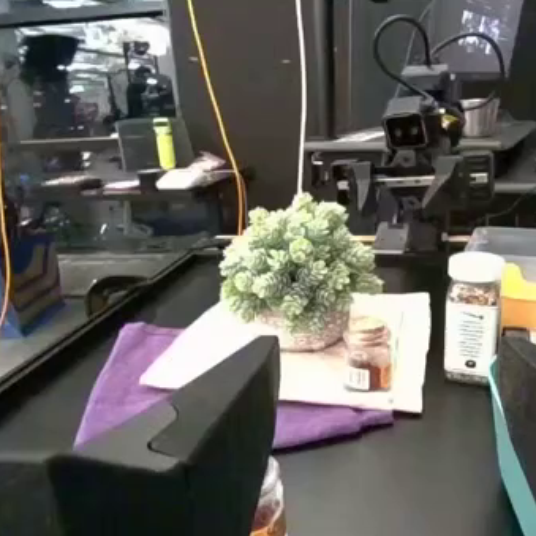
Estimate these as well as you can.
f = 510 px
1. Is it true or false that the plant lies on the side of the white-capped spice jar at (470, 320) opposite the left?
false
2. Does moving the plant leftward, as the camera sees it, eat into the gap between it and the white-capped spice jar?
no
